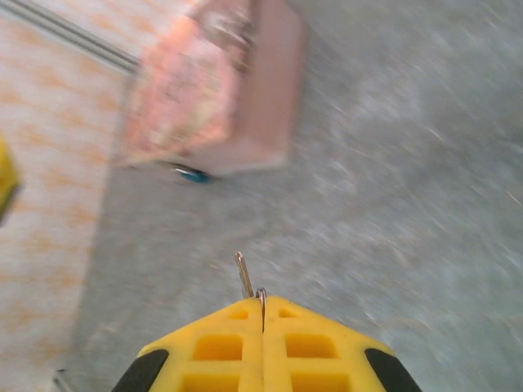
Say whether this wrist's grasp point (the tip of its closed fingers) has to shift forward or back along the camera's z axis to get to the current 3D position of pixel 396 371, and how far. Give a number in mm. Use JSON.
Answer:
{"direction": "back", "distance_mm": 36}

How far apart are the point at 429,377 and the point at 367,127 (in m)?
0.183

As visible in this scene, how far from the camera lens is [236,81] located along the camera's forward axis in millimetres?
272

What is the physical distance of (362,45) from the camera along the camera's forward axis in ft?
0.951

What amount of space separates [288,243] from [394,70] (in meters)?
0.173

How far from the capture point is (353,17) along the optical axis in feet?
1.002

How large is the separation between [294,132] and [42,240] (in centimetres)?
62.1

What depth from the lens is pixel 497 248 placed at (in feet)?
0.603

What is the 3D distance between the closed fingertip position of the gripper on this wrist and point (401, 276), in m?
0.157

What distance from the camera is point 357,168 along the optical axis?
26.3cm

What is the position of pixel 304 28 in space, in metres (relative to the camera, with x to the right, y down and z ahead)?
(0.044, -0.181, 0.349)

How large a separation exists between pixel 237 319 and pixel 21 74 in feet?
2.704

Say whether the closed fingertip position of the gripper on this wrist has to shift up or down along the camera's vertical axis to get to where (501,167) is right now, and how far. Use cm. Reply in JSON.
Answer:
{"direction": "up", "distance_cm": 5.1}

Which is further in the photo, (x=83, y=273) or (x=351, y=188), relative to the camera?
(x=83, y=273)

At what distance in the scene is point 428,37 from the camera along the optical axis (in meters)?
0.245

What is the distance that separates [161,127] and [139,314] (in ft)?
0.931

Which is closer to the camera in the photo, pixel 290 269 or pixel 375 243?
pixel 375 243

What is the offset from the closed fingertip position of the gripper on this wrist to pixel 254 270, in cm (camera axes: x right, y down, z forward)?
(-1.1, 4.2, 22.6)

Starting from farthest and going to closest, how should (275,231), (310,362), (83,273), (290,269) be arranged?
(83,273) → (275,231) → (290,269) → (310,362)

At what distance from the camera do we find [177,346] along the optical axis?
66 millimetres

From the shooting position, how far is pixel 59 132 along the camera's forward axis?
705 mm

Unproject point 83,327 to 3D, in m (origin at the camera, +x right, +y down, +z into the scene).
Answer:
(-0.349, 0.258, 0.609)

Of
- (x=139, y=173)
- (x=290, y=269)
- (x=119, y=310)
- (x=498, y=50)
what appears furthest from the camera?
(x=139, y=173)

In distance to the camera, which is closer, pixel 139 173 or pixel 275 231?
pixel 275 231

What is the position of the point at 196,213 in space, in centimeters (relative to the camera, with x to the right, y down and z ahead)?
(-8.9, 2.7, 41.9)

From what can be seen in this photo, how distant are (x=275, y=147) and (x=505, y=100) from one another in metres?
0.179

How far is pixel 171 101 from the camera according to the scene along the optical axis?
35.1 cm
